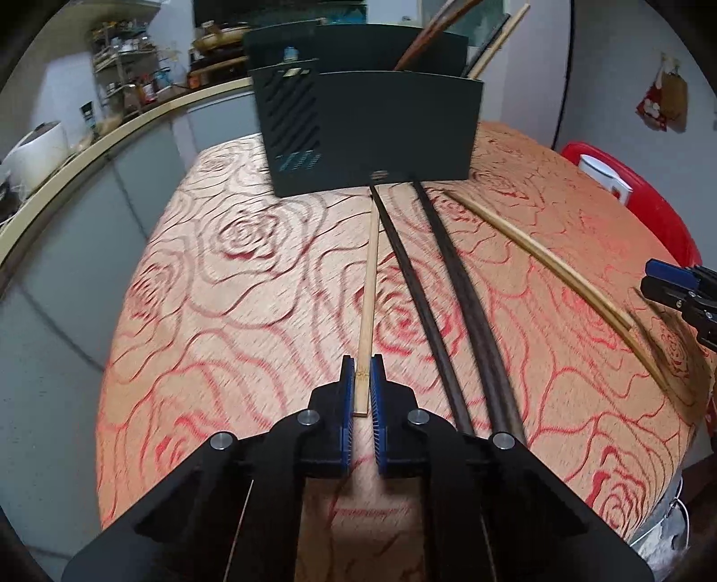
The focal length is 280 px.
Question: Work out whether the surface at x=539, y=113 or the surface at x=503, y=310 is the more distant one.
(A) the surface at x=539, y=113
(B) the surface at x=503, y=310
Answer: (A)

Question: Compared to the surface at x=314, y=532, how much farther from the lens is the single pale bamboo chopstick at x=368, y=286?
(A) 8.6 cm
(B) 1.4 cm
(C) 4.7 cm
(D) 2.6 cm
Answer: (A)

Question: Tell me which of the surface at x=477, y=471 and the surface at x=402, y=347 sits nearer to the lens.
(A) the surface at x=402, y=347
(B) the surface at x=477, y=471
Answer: (B)

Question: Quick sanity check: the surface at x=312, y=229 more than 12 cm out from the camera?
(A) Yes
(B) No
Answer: (A)

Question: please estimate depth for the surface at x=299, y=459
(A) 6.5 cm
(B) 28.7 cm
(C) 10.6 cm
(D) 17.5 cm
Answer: (A)

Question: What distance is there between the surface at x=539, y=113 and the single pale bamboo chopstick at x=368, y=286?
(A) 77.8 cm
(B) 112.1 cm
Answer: (B)

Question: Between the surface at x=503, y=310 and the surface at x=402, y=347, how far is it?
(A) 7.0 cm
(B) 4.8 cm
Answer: (A)

